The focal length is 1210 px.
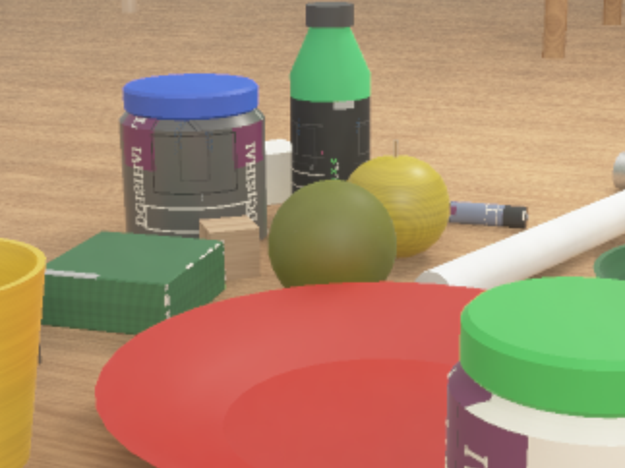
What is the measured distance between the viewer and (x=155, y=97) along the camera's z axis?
0.688 meters

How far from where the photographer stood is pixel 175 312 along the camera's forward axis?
1.956 ft

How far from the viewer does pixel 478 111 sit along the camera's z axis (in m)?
1.168

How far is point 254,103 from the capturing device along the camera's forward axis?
0.714m

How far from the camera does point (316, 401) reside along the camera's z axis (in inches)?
19.97

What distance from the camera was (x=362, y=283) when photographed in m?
0.592

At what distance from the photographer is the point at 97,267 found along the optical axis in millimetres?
609

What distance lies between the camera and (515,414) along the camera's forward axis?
0.964 feet

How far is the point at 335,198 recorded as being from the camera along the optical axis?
1.975 ft
